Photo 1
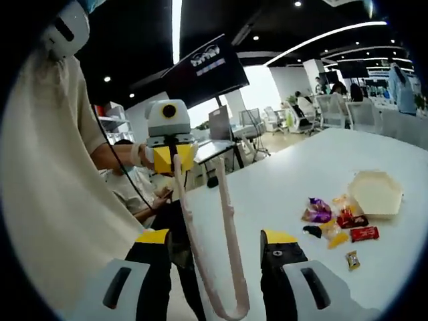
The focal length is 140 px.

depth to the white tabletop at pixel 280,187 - 47 cm
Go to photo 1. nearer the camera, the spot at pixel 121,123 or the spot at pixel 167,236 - the spot at pixel 167,236
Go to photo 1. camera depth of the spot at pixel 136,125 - 404 cm
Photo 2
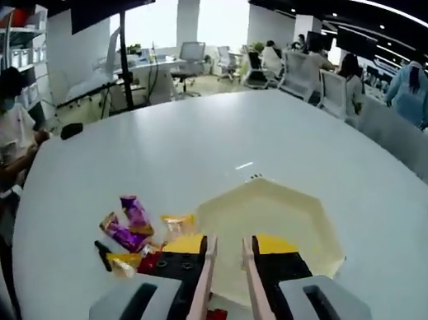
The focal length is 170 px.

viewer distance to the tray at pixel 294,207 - 26 cm
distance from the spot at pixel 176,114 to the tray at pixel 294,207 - 46 cm
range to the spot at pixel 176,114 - 56 cm
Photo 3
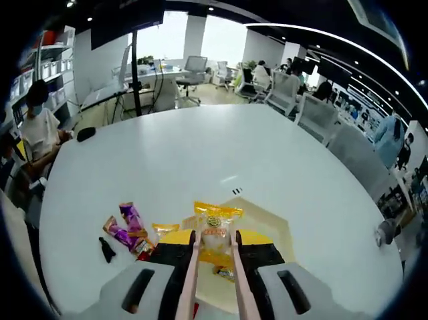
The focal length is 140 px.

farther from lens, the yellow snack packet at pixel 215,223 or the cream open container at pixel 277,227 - the cream open container
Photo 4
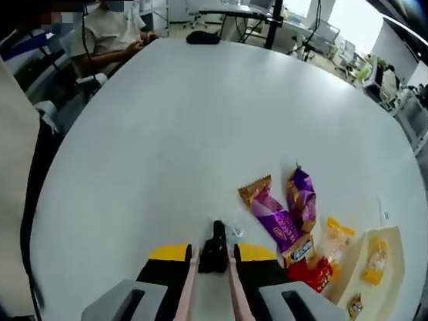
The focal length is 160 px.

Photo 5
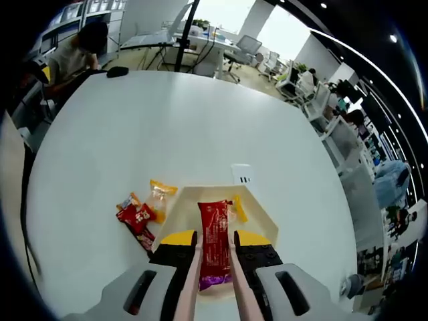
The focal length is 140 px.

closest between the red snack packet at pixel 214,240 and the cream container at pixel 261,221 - the red snack packet
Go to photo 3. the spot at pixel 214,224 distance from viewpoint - 13 cm
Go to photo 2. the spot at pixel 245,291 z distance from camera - 16 cm
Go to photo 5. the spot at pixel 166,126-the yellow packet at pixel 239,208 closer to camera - the yellow packet at pixel 239,208
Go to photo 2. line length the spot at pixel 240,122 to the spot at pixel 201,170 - 25 cm
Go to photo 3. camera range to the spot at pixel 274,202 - 30 cm
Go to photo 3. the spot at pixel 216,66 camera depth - 375 cm
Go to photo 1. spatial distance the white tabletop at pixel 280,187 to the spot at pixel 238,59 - 66 cm
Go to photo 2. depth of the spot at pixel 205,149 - 41 cm
